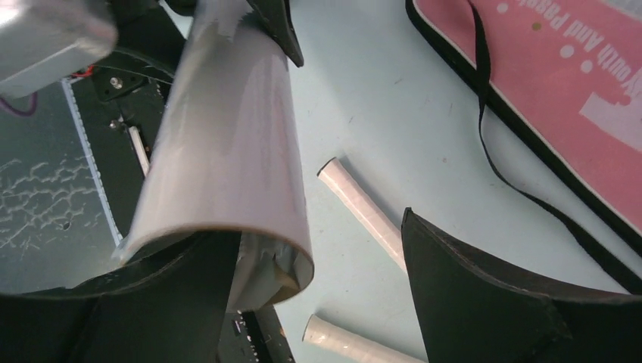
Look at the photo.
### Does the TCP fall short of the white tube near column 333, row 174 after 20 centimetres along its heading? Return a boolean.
False

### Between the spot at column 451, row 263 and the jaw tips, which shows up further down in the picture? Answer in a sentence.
The spot at column 451, row 263 is further down in the picture.

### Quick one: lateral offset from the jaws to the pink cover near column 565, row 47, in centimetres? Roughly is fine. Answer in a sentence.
The side-to-side move that centers the gripper on the pink cover near column 565, row 47 is 24 centimetres right.

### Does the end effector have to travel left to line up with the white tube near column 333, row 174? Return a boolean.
False

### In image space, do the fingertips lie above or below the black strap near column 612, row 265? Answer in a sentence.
In the picture, the fingertips are above the black strap near column 612, row 265.

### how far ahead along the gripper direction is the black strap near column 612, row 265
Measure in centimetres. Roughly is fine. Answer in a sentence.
Projected onto the approach axis, the distance from the fingertips to the black strap near column 612, row 265 comes to 6 centimetres.

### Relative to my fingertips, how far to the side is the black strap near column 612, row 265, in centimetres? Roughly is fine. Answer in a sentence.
To be in line with the black strap near column 612, row 265, the fingertips should slide 30 centimetres right.

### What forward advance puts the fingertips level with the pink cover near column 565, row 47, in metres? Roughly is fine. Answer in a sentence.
Along where the gripper points, the separation between its tips and the pink cover near column 565, row 47 is 0.22 metres.

